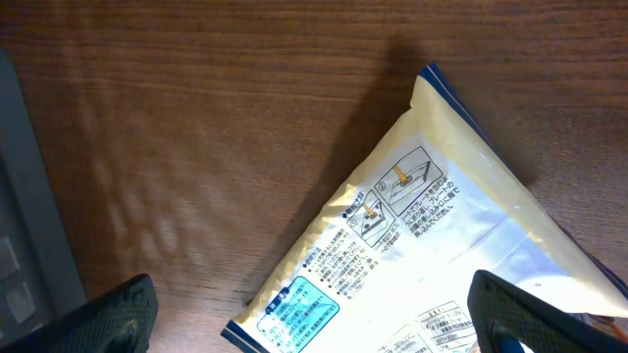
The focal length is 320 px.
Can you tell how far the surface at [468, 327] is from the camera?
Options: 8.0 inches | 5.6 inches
5.6 inches
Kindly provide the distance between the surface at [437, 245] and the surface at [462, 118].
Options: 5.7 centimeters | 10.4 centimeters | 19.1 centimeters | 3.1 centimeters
5.7 centimeters
